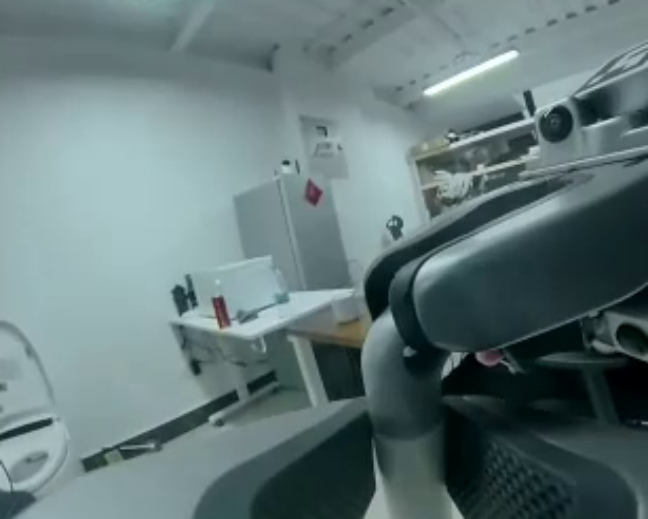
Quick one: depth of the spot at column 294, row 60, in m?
Approx. 2.82 m

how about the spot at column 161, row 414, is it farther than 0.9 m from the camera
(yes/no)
Yes

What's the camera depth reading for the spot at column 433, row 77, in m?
Approx. 3.75 m

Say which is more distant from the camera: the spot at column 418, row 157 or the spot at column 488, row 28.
The spot at column 418, row 157

